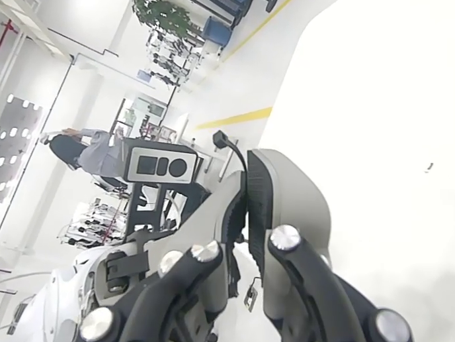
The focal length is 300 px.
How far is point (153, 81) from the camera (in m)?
6.613
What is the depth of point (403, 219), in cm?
31.3
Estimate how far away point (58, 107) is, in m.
6.246
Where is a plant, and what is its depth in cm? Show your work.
Position in the image: (155, 12)
Edges: (132, 4), (194, 26)
Apparent size = √((194 − 132)² + (26 − 4)²) = 66 px
Actual size ≈ 107.0 cm
Depth = focal length × actual size / apparent size = 300 × 107.0 / 66 = 486.4 cm
